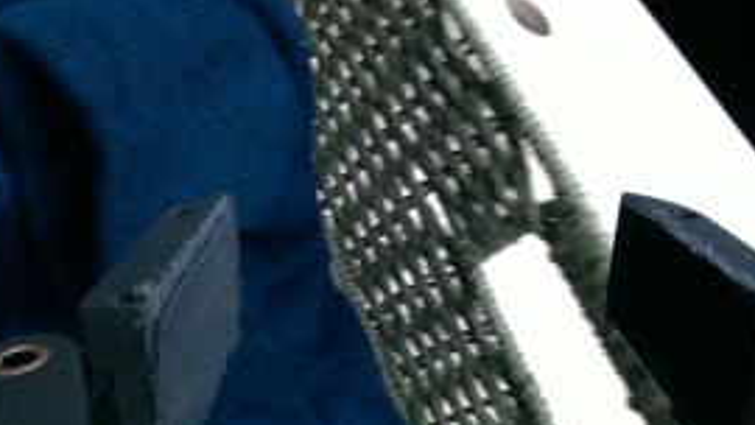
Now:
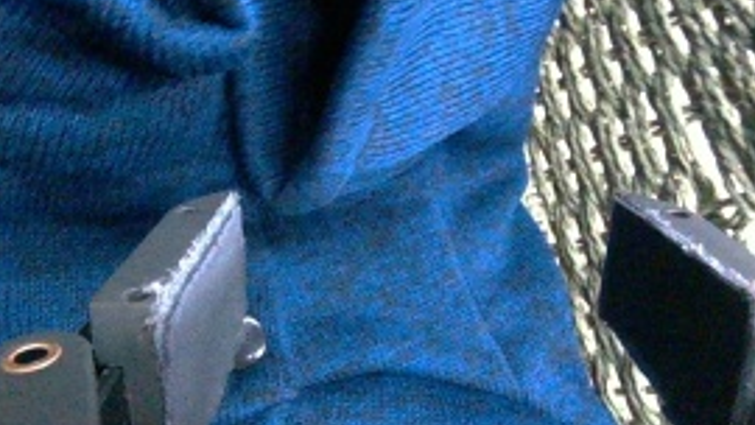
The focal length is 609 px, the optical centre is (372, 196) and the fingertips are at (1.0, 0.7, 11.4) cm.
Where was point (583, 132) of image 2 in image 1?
[367, 214]
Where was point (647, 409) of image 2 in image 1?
out of view
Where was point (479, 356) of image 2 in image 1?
[291, 415]
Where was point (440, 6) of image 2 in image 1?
[192, 142]
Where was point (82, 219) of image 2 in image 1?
out of view
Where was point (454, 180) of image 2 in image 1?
[260, 271]
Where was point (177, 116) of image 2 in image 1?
out of view
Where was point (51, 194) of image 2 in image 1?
out of view
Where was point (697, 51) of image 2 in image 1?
[421, 139]
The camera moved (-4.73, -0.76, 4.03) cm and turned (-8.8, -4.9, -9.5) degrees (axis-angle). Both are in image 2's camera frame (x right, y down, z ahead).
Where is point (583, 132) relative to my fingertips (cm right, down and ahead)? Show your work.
Same point in image 1: (367, 214)
Lens distortion: small
With the camera's turn undone = (367, 214) rotated by (8.8, 4.9, 9.5) degrees = (424, 124)
Parallax in x = 424 - 583 = -159 px
Pixels from centre = 424 - 372 = 52 px
Depth = (focal length × move right - pixels from centre × move ahead) / parallax = (609 × (-4.73) - 52 × 4.03) / (-159) = (-2880.57 - 209.56) / (-159) = -3090.13 / (-159) = 19.4 cm
Right of the camera = (x - centre x) × depth / focal length = (583 - 372) × 19.4 / 609 = 6.7 cm
Down from the camera = (y - centre y) × depth / focal length = (132 - 196) × 19.4 / 609 = -2.0 cm
Offset = (right, down, depth) - fingertips = (6.7, -2.0, 19.4) - (1.0, 0.7, 11.4) = (5.7, -2.7, 8.0) cm
Between the fingers? no
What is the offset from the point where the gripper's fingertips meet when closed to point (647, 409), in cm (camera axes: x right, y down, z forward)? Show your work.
Same point in image 1: out of view, so can't triangulate
Depth by eye ≈ 18.0 cm
Right of the camera = (x - centre x) × depth / focal length = (647 - 372) × 18.0 / 609 = 8.1 cm
Down from the camera = (y - centre y) × depth / focal length = (409 - 196) × 18.0 / 609 = 6.3 cm
Offset = (right, down, depth) - fingertips = (8.1, 6.3, 18.0) - (1.0, 0.7, 11.4) = (7.1, 5.6, 6.6) cm
Between the fingers? no
